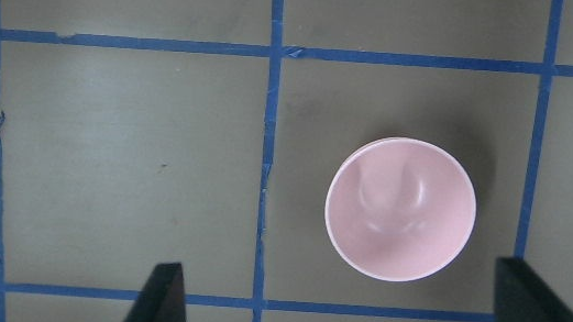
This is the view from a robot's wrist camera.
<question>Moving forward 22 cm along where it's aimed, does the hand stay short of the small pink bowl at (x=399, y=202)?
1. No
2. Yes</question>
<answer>2</answer>
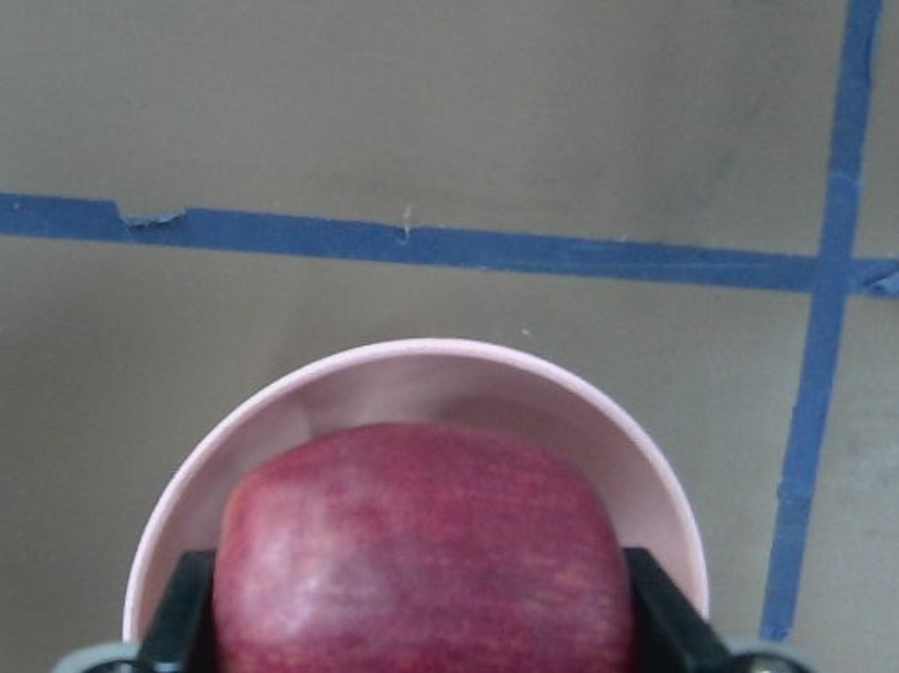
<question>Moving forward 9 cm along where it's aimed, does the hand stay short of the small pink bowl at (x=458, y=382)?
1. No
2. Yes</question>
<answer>1</answer>
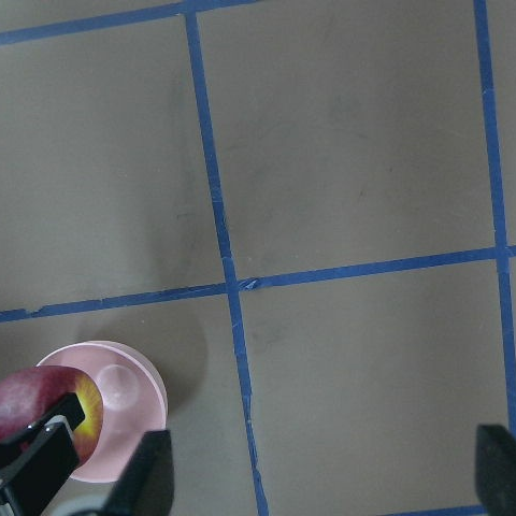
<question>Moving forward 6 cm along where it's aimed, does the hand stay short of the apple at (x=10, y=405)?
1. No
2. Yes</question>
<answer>2</answer>
